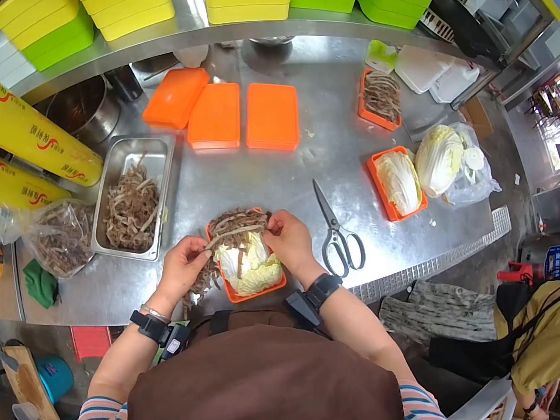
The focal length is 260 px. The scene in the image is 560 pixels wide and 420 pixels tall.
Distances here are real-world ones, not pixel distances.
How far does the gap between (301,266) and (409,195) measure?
0.33m

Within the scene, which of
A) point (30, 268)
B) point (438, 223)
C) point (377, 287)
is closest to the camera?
point (30, 268)

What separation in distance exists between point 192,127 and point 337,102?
0.38 m

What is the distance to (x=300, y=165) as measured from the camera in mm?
576

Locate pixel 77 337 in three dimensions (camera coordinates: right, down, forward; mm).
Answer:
(-896, 595, 786)

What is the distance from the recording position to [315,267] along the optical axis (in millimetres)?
432

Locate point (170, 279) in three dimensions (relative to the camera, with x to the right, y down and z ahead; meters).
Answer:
(-0.179, 0.117, 0.387)

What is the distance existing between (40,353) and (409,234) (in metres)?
1.85

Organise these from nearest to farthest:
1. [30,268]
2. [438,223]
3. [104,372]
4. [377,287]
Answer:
[104,372]
[30,268]
[438,223]
[377,287]

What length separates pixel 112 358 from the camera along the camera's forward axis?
269mm

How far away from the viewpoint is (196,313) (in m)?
0.48

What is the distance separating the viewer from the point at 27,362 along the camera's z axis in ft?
1.95

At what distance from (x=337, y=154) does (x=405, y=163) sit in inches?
6.65

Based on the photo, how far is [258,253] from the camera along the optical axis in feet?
1.55

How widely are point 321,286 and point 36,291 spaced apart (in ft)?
2.08

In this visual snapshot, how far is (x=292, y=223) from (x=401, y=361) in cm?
30.1

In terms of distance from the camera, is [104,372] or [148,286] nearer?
[104,372]

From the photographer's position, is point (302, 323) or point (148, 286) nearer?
point (302, 323)

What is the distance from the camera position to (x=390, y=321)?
47.16 inches

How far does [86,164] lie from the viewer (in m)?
0.42

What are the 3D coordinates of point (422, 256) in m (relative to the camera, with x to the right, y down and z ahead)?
(0.378, 0.117, 0.589)

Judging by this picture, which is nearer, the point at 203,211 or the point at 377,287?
the point at 203,211

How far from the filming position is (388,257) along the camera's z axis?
0.56 meters
